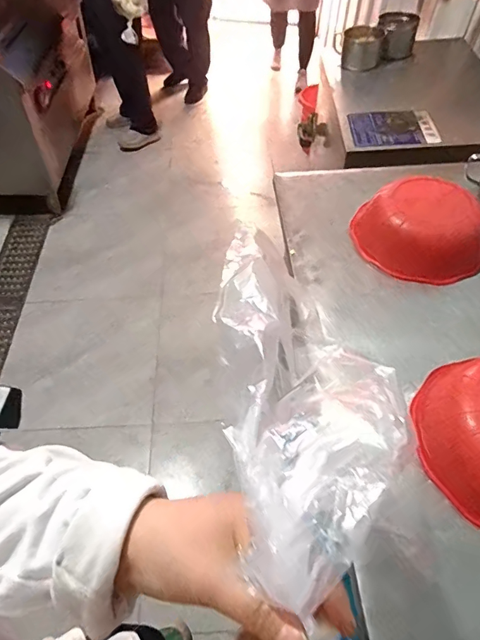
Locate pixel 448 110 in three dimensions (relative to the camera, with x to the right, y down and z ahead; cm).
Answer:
(71.6, -72.4, 148.2)

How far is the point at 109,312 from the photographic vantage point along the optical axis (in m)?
1.812

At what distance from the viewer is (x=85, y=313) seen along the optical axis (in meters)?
1.819

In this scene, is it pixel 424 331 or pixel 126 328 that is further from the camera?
pixel 126 328

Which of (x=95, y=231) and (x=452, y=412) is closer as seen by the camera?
(x=452, y=412)

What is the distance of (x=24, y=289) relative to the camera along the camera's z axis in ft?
6.234

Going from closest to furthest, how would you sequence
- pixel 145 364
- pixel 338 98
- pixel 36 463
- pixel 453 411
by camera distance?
pixel 36 463 < pixel 453 411 < pixel 338 98 < pixel 145 364

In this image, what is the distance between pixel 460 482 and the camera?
0.557 meters

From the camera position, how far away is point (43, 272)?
1929mm

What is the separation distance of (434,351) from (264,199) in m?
1.661

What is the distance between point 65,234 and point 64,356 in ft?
2.187

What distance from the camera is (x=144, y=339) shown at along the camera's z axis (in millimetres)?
1734

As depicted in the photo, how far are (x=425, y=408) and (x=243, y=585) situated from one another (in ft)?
1.632

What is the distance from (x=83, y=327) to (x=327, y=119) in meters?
1.290

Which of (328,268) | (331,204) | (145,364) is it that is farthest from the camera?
(145,364)

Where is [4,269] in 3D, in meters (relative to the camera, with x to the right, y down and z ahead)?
(-1.118, -0.242, 1.948)

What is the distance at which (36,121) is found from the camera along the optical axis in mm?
1963

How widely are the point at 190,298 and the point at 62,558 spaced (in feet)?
5.224

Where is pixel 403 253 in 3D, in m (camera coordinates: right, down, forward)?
(0.314, -0.129, 0.826)

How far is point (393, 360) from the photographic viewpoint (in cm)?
70.4

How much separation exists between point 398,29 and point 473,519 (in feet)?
4.924

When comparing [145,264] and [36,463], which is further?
[145,264]

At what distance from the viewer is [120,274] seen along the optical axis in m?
1.913
